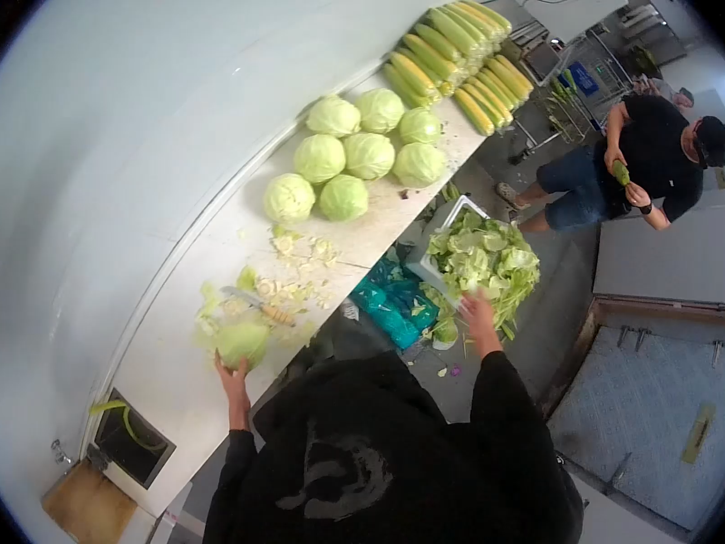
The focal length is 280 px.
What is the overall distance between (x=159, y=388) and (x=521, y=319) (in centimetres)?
254.0

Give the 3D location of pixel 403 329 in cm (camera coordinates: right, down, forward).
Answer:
(21.3, 29.9, 142.0)

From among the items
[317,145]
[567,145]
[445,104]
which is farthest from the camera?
[567,145]

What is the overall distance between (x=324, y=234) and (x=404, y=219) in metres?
0.23

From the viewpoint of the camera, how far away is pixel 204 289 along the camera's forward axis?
2.192 ft

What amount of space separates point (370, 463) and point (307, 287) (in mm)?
505

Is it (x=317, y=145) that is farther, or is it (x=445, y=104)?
(x=445, y=104)

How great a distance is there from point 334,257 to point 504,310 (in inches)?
40.23

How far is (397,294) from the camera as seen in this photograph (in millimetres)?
1471

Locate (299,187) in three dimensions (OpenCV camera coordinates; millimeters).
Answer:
(-155, -207, 649)

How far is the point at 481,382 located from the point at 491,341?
0.458 ft

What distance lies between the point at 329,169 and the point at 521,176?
1.63m

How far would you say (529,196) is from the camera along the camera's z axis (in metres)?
1.67

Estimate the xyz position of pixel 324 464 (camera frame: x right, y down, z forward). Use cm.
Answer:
(-5.0, 24.6, 29.3)

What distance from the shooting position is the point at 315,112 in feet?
2.09

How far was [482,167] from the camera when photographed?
68.58 inches

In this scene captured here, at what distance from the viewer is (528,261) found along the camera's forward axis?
3.736 ft

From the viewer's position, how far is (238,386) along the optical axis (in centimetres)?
55.1

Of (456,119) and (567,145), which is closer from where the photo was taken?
(456,119)

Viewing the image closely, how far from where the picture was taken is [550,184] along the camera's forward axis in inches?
57.17

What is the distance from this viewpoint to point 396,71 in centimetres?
70.5

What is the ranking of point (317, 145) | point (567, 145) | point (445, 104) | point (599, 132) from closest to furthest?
point (317, 145) → point (445, 104) → point (599, 132) → point (567, 145)
